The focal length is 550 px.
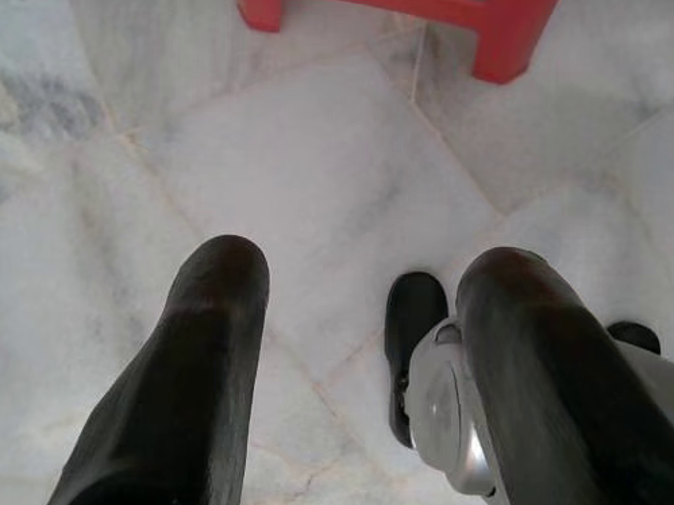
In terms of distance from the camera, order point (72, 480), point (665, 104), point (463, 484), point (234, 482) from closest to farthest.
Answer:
1. point (72, 480)
2. point (234, 482)
3. point (463, 484)
4. point (665, 104)

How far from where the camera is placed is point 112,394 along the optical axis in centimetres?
6.6

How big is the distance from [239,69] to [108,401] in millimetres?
636

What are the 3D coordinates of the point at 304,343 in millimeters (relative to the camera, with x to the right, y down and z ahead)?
(-38, 107, 644)

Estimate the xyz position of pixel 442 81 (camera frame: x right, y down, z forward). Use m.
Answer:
(0.122, -0.198, 0.638)

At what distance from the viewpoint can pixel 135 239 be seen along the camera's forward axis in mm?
655

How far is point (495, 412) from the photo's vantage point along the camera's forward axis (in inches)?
3.52

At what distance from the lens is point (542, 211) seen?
0.633 metres

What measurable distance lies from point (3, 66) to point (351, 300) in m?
0.518

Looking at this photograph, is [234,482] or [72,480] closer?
[72,480]

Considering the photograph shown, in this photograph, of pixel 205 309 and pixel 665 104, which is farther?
pixel 665 104

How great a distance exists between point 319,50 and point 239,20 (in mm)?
103

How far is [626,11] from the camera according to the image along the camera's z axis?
0.634 metres

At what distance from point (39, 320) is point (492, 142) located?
1.913ft

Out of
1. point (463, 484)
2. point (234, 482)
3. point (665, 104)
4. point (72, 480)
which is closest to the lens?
point (72, 480)

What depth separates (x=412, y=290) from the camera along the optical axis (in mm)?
621

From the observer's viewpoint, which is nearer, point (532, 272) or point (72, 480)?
point (72, 480)

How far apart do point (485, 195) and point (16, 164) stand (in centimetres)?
56.8

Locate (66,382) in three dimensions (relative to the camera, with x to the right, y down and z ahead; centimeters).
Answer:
(-33.0, 15.9, 66.1)

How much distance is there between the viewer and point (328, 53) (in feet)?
2.112

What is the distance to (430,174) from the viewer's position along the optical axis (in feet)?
2.092

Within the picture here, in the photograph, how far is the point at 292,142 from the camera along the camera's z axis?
64.5 cm

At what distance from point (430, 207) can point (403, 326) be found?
14.1 centimetres
